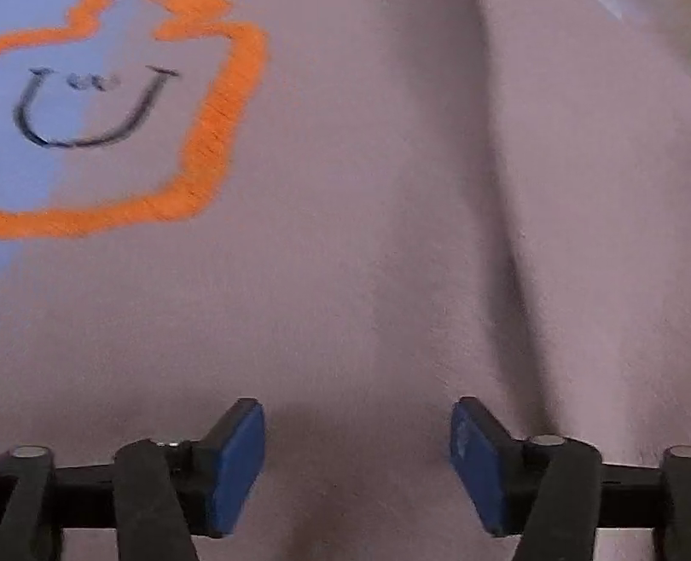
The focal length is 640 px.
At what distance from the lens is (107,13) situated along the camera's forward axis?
0.264 meters

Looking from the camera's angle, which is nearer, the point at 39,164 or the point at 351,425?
the point at 351,425

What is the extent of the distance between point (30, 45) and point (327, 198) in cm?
16.3

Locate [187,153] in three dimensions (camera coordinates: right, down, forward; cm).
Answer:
(-5.6, -4.5, 21.6)

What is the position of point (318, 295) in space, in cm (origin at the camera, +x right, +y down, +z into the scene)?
(-0.8, 0.4, 18.5)

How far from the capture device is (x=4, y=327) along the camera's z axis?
0.556 feet

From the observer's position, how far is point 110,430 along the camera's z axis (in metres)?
0.143

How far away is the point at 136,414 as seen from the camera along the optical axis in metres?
0.148

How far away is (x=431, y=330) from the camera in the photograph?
0.178 m

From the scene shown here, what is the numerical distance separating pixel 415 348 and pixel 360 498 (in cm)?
5.0

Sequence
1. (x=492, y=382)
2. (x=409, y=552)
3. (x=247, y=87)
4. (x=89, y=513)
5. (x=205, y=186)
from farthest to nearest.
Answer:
1. (x=247, y=87)
2. (x=205, y=186)
3. (x=492, y=382)
4. (x=409, y=552)
5. (x=89, y=513)

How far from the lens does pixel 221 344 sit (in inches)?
6.87

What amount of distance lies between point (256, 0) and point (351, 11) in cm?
4.5

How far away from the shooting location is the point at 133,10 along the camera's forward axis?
26.6 centimetres

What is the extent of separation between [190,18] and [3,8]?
10.3 cm

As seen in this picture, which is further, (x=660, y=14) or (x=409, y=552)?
(x=660, y=14)

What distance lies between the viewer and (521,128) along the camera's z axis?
7.93 inches

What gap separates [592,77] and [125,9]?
20.8 cm

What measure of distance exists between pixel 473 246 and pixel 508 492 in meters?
0.110

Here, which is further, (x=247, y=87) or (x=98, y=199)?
(x=247, y=87)

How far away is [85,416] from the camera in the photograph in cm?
14.5

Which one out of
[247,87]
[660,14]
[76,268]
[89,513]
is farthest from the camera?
[660,14]

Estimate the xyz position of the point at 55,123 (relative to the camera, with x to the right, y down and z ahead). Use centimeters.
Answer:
(-11.1, -6.0, 22.1)
